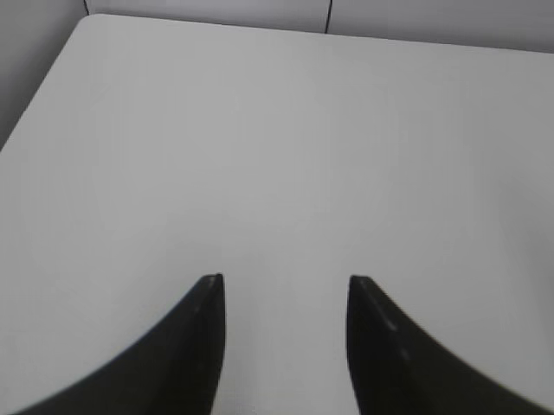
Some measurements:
Q: From this vantage point, how far off is point 415,79 in cm? Roughly is fine. Leave out the unit.
A: 53
Q: please estimate depth for point 302,27
Give it in cm. Roughly is fine. Leave out the unit.
A: 59
Q: How much is the distance from point 516,27 to point 247,322 in cm? Roughly is fine. Leave out the unit.
A: 56
Q: Of the two, point 104,127 and point 237,355, which is closest to the camera?
A: point 237,355
